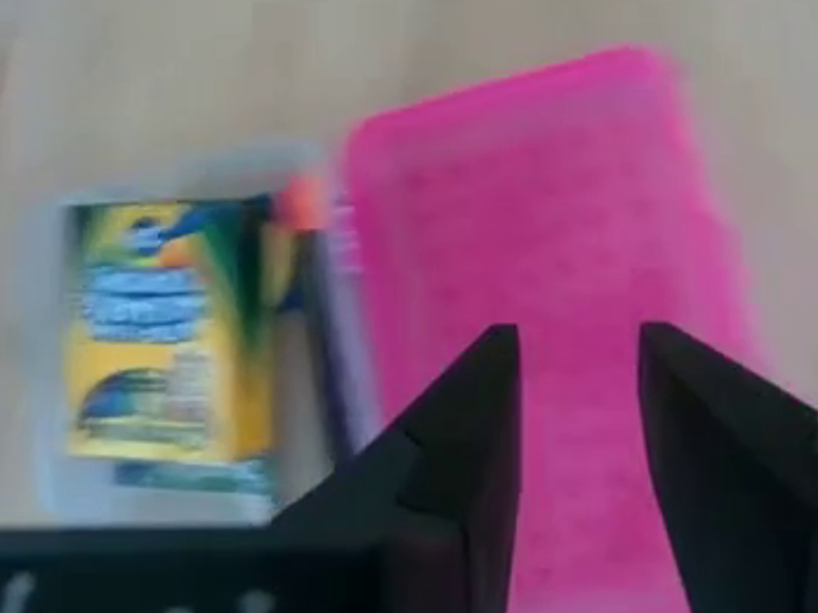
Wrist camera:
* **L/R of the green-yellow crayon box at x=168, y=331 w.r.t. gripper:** Left.
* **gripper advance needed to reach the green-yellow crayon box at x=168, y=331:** 15.3 centimetres.
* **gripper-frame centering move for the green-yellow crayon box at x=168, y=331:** 13.7 centimetres left and 7.5 centimetres down.
